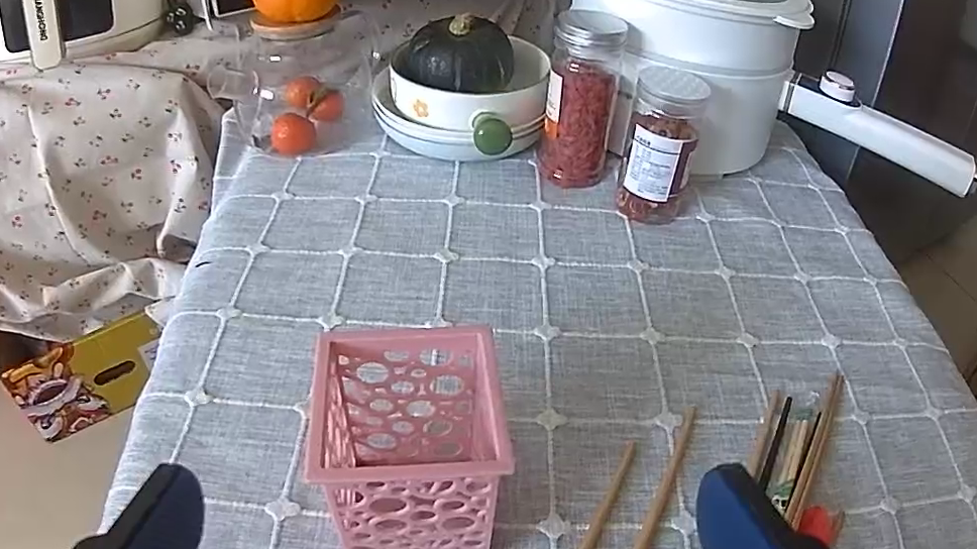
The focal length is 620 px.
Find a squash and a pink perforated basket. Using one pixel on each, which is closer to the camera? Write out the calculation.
Squash: at (460, 53), depth ≈ 50.6 cm
Pink perforated basket: at (421, 486), depth ≈ 22.7 cm
Compare the depths: 22.7 < 50.6
Answer: pink perforated basket
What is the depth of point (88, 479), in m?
0.644
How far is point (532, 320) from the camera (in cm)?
41.0
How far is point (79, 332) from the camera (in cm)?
63.8
